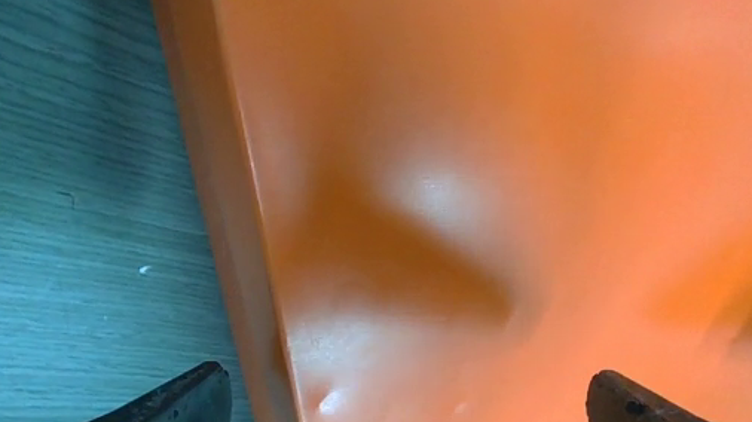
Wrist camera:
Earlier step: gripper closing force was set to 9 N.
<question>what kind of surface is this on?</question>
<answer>Blue-green wood-grain surface</answer>
<question>Please estimate how far the point seen at <562, 162> lies ahead of the gripper tips along its pointing axis. (in mm) Number only.</question>
<answer>36</answer>
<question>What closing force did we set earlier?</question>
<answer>The gripper closing force was set to 9 N.</answer>
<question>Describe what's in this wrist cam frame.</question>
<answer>A shiny orange object with a dented or contoured surface fills most of the view, next to a blue-green wood-grain surface, with two dark gripper fingertips at the bottom edge.</answer>
<question>Is my end effector aligned on the point seen at <562, 162> inside 20 millimetres?</question>
<answer>no</answer>
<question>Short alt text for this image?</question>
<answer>Close-up of a glossy orange object between gripper tips</answer>
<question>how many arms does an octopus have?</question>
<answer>Eight arms</answer>
